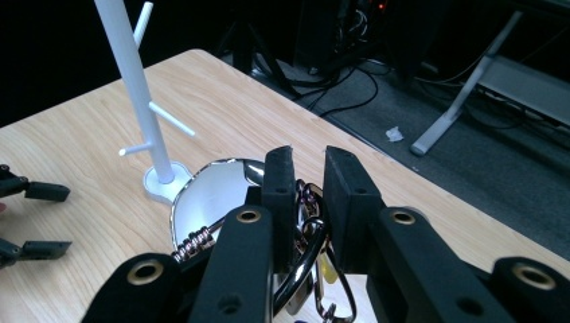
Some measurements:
distance from camera to the surface at (367,69): 71.6 in
distance from the dish seen at (207,198) to the post seen at (135,86): 5.2 in
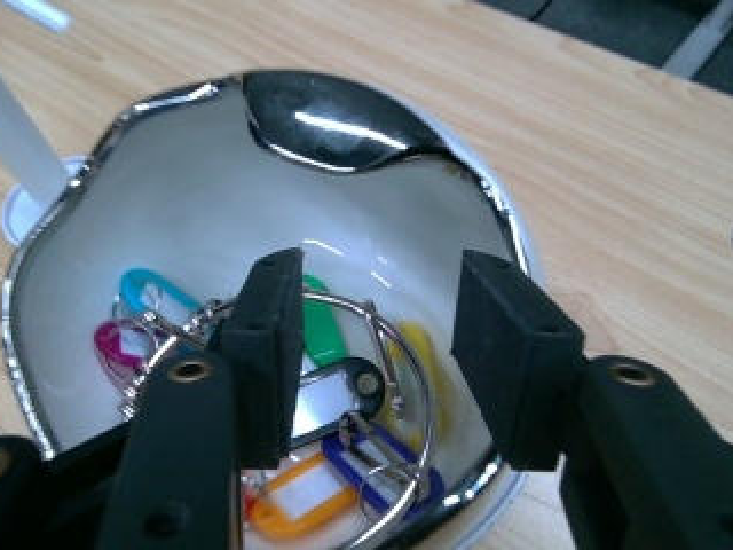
distance from camera to the bowl seen at (202,193): 6.1 in
distance from the surface at (523,150) to the bowl seen at (202,193): 6.7 in
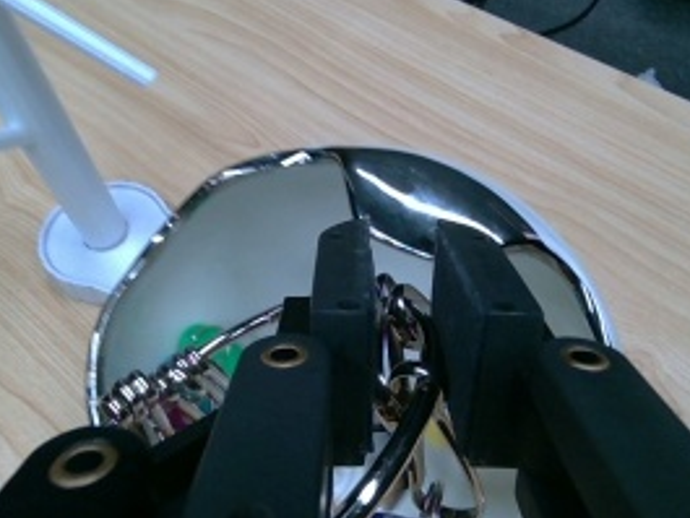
distance from camera to the shiny metal bowl seen at (235,243): 6.8 in
distance from the shiny metal bowl seen at (235,243) to the surface at (654,329): 7.1 in
